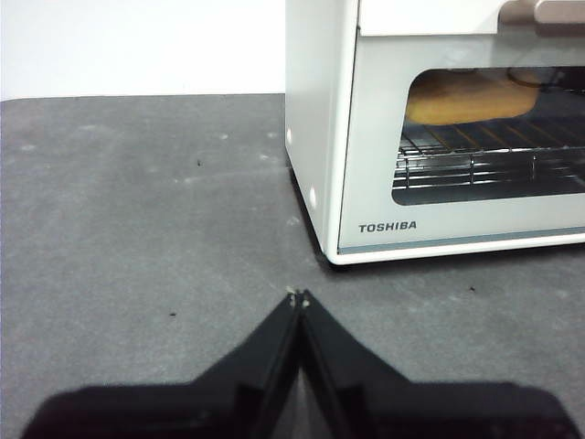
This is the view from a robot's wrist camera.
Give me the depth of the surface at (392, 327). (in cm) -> about 27.2 cm
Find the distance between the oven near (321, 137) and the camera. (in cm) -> about 27.1 cm
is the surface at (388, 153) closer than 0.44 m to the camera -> yes
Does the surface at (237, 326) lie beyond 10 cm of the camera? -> yes
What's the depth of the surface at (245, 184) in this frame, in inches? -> about 17.0 in
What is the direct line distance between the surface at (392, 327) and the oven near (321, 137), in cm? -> about 13.3 cm
